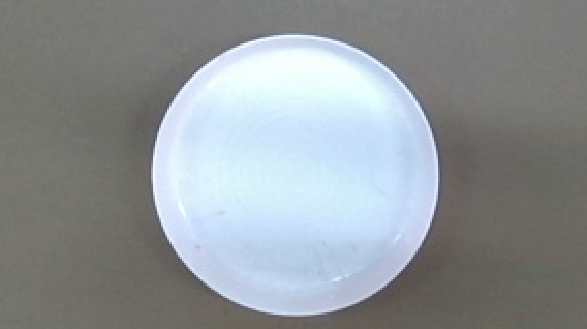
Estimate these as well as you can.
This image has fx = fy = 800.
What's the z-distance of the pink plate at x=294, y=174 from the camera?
0.534 metres
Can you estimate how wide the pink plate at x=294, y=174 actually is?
0.187 metres
